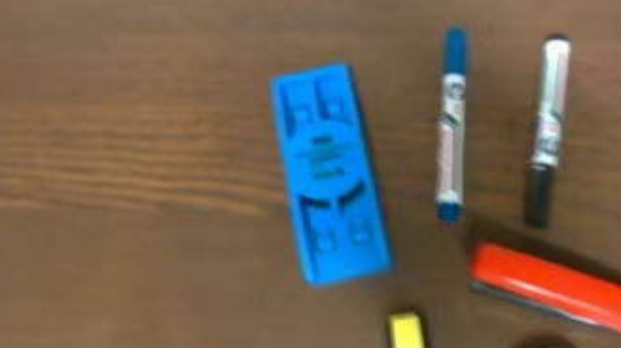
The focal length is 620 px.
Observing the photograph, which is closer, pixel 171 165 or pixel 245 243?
pixel 245 243

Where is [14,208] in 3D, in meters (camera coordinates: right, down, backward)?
(-0.202, 0.025, -0.445)

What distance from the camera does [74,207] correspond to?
436 millimetres

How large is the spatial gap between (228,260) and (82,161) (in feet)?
0.441

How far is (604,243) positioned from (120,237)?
31.0 cm

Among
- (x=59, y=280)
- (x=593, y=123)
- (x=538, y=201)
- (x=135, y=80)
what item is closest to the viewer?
(x=538, y=201)

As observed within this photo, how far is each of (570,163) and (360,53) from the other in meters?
0.165

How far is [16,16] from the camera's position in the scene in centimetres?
52.0

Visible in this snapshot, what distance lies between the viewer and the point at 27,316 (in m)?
0.409

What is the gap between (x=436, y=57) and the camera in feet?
1.414

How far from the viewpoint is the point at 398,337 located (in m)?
0.340

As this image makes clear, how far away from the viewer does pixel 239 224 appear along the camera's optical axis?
40.7cm

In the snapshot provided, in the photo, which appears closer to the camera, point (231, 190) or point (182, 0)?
point (231, 190)

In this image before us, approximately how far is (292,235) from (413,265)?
0.080 metres

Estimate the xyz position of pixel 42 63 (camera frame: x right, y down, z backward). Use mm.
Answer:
(-201, -83, -494)

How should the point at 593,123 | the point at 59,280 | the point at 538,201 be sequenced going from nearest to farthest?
the point at 538,201 < the point at 593,123 < the point at 59,280

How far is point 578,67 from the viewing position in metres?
0.407

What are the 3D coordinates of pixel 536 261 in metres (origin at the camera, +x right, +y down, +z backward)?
(0.123, 0.048, -0.320)

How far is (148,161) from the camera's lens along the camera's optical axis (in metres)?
0.440

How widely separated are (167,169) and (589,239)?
281mm

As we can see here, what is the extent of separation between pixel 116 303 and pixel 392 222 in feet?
0.599

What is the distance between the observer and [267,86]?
0.448 meters

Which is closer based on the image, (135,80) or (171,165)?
(171,165)
